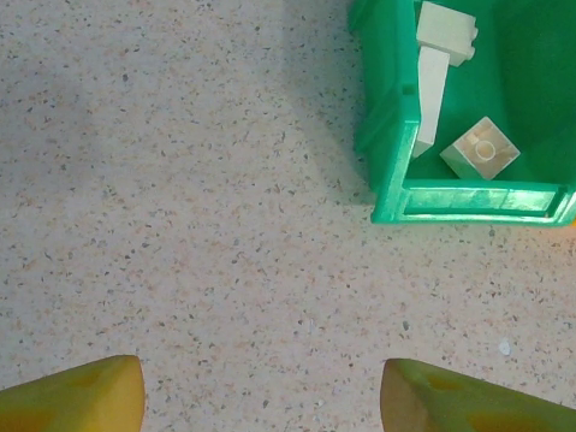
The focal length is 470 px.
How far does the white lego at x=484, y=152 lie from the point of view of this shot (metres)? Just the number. 0.290
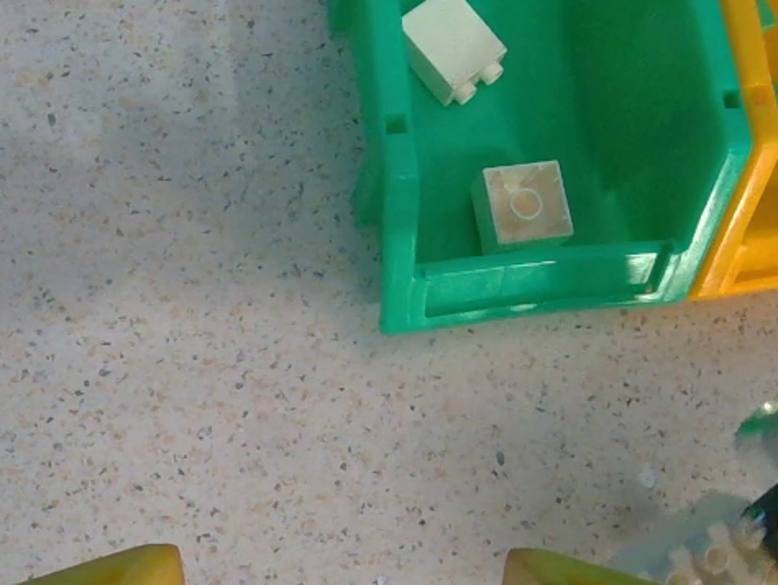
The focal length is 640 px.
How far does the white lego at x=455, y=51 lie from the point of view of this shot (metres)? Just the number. 0.269
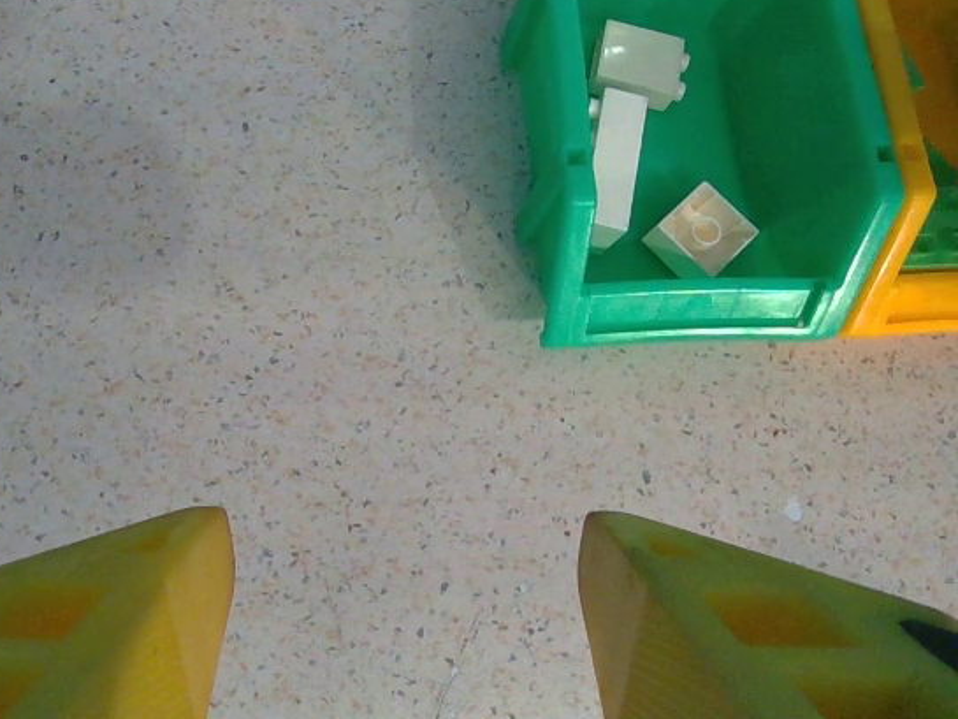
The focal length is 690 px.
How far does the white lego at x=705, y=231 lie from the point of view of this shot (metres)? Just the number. 0.289
